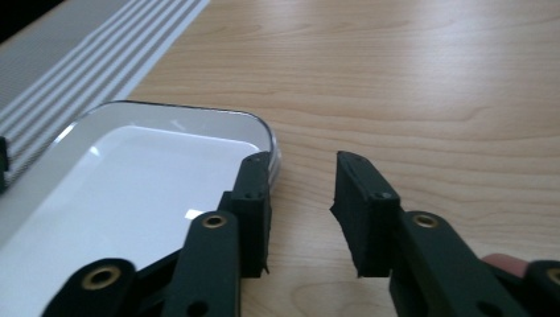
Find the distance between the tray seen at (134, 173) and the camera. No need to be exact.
7 inches.
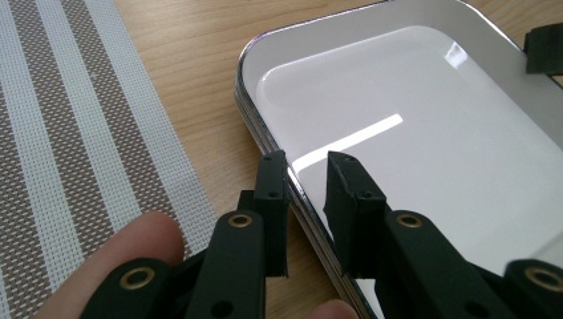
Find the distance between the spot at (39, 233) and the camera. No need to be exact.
4 inches.
